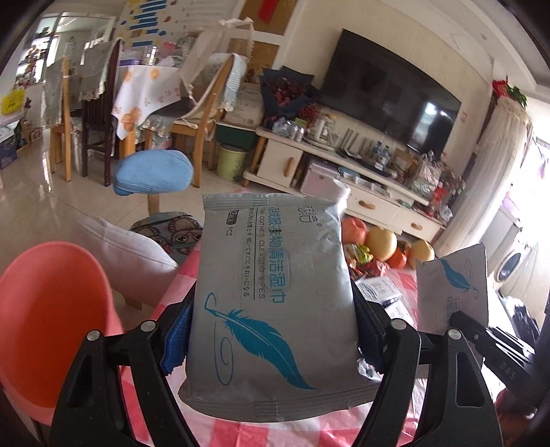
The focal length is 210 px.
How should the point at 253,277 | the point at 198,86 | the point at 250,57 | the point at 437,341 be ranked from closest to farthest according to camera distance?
1. the point at 437,341
2. the point at 253,277
3. the point at 198,86
4. the point at 250,57

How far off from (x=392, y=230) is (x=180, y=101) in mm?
1836

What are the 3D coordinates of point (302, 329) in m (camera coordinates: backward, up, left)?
(-0.083, -0.044, -0.011)

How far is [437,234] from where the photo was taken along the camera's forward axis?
154.4 cm

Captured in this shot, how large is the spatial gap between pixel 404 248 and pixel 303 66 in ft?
4.986

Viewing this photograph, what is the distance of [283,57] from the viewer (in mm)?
1230

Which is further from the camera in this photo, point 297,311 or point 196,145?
point 196,145

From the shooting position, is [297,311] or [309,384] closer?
[309,384]

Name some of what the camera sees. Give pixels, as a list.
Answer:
- pink bin (45, 316)
- checked counter (241, 430)

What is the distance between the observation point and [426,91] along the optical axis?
1.131 m

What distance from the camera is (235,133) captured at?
139.7cm

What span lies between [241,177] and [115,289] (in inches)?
54.49

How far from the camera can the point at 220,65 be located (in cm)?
100.4

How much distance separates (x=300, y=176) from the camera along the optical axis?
1482mm

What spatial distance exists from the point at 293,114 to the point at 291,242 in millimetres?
1489

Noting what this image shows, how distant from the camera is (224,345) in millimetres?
78

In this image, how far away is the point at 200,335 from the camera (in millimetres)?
81

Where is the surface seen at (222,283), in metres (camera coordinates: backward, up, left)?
(-0.098, -0.027, 0.026)
